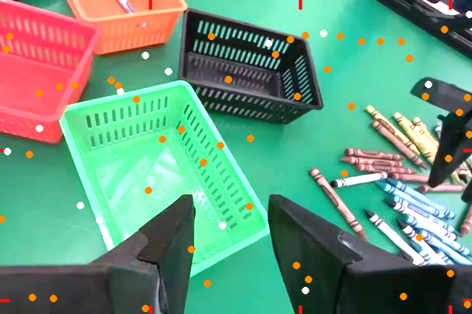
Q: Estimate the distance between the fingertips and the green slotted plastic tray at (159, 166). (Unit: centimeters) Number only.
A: 17.3
